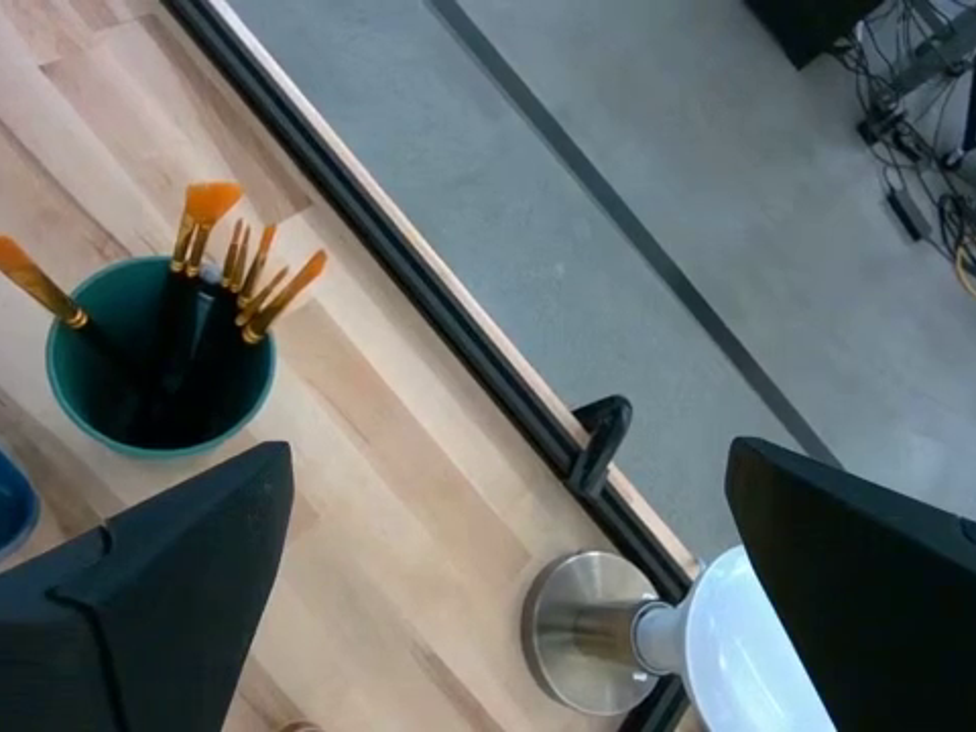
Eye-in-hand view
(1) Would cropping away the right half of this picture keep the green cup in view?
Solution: yes
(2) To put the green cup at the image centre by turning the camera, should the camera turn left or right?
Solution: left
